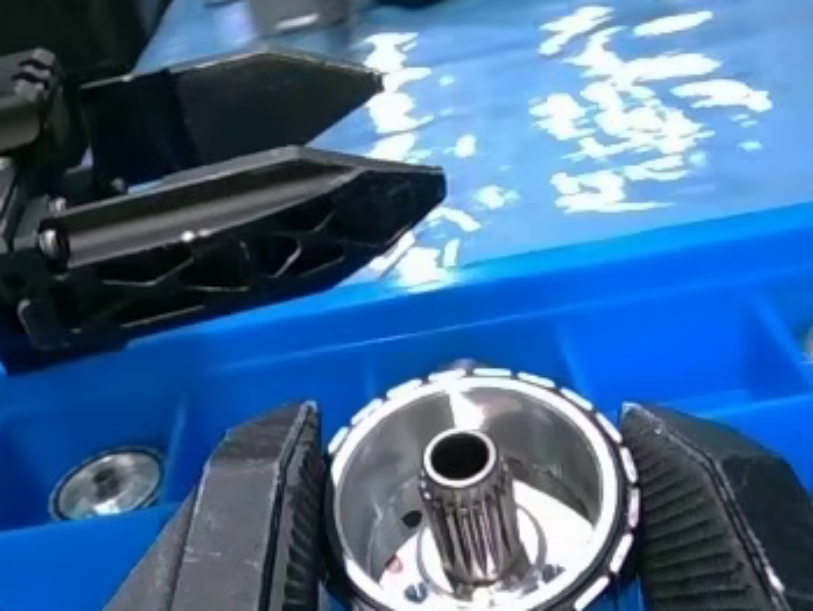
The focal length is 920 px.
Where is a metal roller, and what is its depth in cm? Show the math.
Pixel: (478, 535)
Endpoints: (329, 545), (632, 545)
Size in pixels = 632 − 329 = 303 px
True size ≈ 2.9 cm
Distance from the camera = focal length × true size / size in pixels = 920 × 2.9 / 303 = 8.8 cm
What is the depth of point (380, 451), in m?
0.10
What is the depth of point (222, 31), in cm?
79.7
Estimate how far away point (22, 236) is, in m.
0.16
